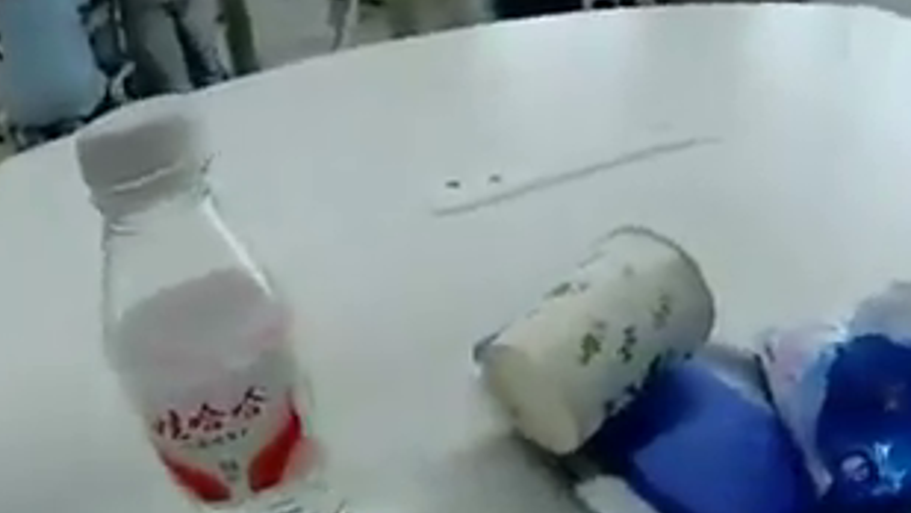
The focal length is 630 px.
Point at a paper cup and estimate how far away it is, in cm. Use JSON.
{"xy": [629, 313], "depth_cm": 22.8}
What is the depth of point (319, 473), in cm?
19.8
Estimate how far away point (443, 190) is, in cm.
48.1
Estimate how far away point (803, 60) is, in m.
0.802
